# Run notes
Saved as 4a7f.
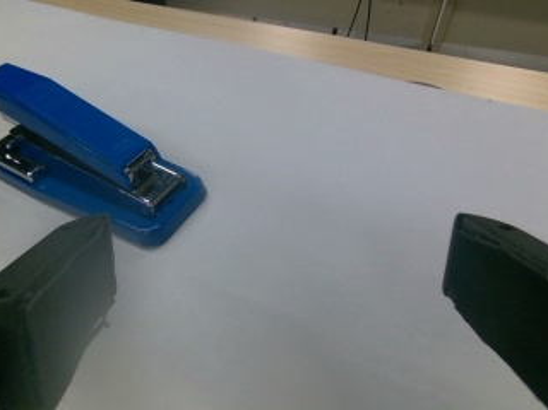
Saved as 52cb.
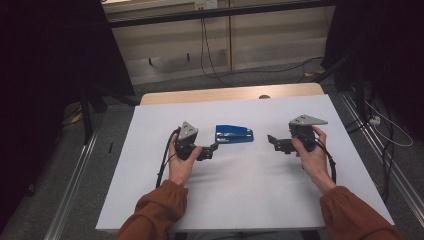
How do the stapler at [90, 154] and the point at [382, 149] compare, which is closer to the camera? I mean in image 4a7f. the stapler at [90, 154]
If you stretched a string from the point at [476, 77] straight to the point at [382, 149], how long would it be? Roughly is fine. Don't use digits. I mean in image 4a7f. sixteen centimetres
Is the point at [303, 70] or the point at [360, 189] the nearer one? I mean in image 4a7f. the point at [360, 189]
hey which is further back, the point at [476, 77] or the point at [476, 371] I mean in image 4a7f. the point at [476, 77]
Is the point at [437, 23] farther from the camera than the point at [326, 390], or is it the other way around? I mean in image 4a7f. the point at [437, 23]
